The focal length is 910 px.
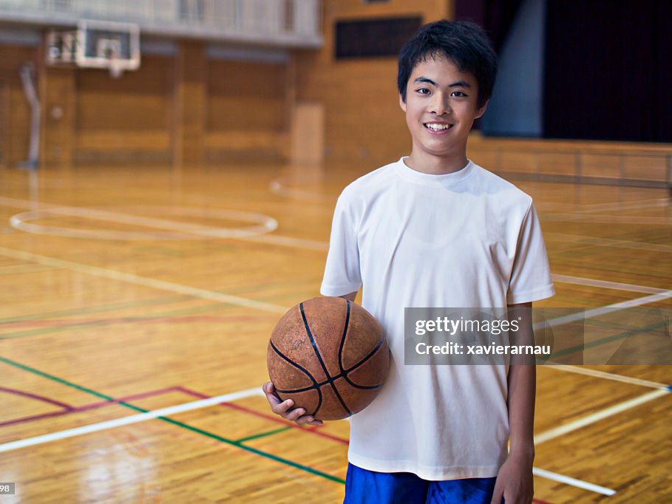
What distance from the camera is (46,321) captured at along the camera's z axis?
6682 millimetres

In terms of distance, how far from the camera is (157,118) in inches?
1071

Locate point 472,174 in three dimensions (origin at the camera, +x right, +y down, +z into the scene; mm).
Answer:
(305, -173, 2037)

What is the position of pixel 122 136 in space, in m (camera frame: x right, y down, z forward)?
(-6.21, -3.36, 26.35)

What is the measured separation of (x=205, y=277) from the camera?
868 centimetres

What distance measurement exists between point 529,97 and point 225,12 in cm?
934

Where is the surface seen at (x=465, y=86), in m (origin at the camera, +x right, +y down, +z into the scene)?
(0.28, -0.36, 1.99)

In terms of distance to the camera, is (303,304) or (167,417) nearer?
(303,304)

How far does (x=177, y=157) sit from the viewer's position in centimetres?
2758

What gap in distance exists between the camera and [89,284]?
8.14 m

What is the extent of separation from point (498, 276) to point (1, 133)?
2435cm

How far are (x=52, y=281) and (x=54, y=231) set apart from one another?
3570 millimetres

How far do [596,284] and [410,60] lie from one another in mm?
6898

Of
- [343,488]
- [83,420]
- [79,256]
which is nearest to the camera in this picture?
[343,488]

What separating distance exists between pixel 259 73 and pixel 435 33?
28034 millimetres

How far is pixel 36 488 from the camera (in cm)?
351

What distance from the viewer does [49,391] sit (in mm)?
4885

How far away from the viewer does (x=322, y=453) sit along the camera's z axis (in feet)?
13.3

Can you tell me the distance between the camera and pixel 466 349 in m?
2.00

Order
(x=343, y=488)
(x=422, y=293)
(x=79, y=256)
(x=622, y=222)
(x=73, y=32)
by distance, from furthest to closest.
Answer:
(x=73, y=32), (x=622, y=222), (x=79, y=256), (x=343, y=488), (x=422, y=293)

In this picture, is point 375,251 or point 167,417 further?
point 167,417

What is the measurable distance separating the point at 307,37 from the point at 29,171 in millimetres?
10183

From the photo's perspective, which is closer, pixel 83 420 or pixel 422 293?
pixel 422 293
